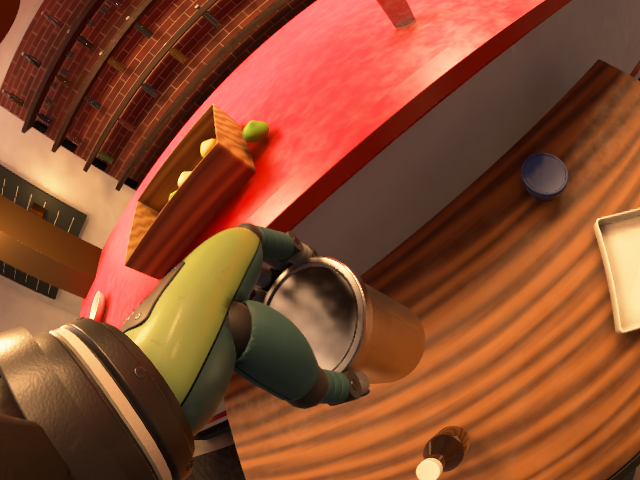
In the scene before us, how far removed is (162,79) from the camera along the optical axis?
1986 millimetres

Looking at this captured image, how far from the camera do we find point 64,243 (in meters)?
1.454

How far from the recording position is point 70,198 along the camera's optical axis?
2418mm

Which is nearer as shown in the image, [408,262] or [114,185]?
[408,262]

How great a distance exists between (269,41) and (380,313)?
1551mm

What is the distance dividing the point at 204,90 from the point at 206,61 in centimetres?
28.3

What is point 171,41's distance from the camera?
1.610 meters

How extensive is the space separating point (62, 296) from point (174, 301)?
5263 mm

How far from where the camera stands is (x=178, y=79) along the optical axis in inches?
80.77

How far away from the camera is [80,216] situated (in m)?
2.549

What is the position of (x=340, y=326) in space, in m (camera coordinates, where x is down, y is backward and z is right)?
(0.050, -0.160, 0.012)

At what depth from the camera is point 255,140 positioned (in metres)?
0.635

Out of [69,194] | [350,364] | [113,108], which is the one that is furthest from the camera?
[69,194]

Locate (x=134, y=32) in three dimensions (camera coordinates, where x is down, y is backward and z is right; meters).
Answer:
(-1.761, -1.577, -1.574)

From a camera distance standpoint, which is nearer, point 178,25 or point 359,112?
point 359,112

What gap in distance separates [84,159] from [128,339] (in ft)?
10.557

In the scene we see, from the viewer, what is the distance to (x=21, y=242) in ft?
3.655

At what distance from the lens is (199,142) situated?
2.667 ft

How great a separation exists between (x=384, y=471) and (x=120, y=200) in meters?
3.539

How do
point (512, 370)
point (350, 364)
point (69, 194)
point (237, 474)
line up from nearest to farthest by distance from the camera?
point (350, 364) → point (512, 370) → point (237, 474) → point (69, 194)

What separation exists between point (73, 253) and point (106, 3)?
2.072 meters

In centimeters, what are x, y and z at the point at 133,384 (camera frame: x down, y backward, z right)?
(3.3, -4.9, -4.3)

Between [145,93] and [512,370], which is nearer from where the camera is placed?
[512,370]
